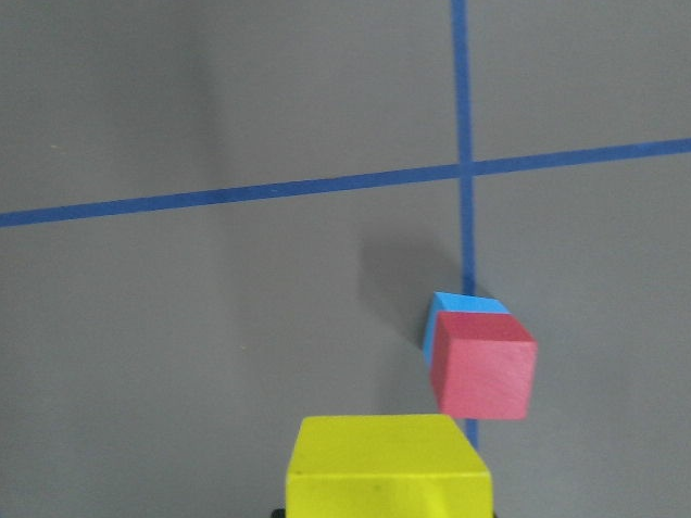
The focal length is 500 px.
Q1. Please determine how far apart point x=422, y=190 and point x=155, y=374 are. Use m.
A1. 0.25 m

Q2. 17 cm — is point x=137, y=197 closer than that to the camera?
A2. nope

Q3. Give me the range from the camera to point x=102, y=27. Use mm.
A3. 334 mm

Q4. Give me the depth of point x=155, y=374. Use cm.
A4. 39 cm

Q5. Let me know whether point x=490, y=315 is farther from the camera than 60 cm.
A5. nope

